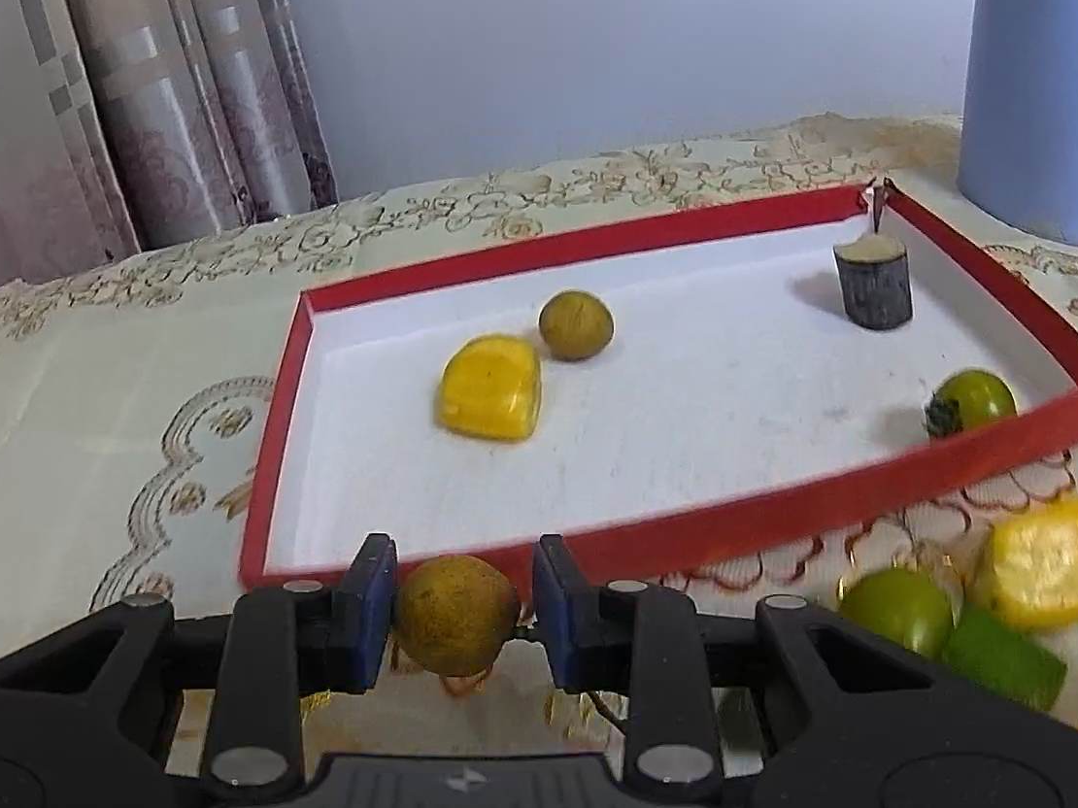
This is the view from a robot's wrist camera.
[INFO] the yellow chunk at (488, 391) to the small round fruit at (456, 611) straight line: 15 centimetres.
[INFO] which farther the small round fruit at (456, 611) vs the small greenish-brown fruit at (575, 321): The small greenish-brown fruit.
[INFO] the small greenish-brown fruit at (575, 321) width, estimated: 3 centimetres.
[INFO] the yellow chunk at (488, 391) aperture needed: 4 centimetres.
[INFO] Euclidean the pale blue plastic electric kettle at (1065, 128)–the small greenish-brown fruit at (575, 321): 34 centimetres.
